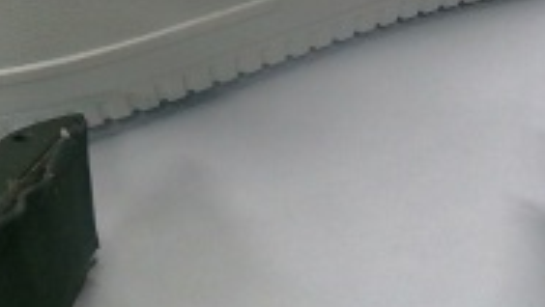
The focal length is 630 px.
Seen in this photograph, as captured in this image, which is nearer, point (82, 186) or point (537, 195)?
point (82, 186)

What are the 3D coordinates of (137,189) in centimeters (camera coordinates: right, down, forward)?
(-2.5, 0.6, 11.6)

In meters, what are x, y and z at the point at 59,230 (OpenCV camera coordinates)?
(-0.026, 0.009, 0.079)

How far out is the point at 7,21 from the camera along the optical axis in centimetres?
9.4

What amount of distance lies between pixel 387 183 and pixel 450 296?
2.3 cm

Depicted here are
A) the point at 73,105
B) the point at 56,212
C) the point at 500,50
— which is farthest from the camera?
the point at 500,50

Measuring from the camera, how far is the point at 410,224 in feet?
0.360

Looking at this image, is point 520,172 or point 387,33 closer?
point 520,172

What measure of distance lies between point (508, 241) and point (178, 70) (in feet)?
0.212

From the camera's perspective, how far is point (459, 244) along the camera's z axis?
0.107 meters

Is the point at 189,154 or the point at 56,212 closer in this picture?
the point at 56,212

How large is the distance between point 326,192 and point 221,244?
0.021m

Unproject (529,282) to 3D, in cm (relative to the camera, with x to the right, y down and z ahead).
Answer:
(4.1, 2.1, 10.3)

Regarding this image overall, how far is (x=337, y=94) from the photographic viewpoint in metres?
0.128

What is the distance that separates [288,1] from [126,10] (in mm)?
30

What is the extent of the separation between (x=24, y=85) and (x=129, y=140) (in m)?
0.025

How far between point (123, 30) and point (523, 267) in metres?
0.076

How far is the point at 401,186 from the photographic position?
4.50 inches

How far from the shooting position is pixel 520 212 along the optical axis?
11.0 cm

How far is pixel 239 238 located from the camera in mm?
109

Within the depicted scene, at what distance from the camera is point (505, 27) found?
0.137m

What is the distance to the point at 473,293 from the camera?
102 mm

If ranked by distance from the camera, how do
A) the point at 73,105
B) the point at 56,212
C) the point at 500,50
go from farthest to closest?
the point at 500,50 → the point at 73,105 → the point at 56,212
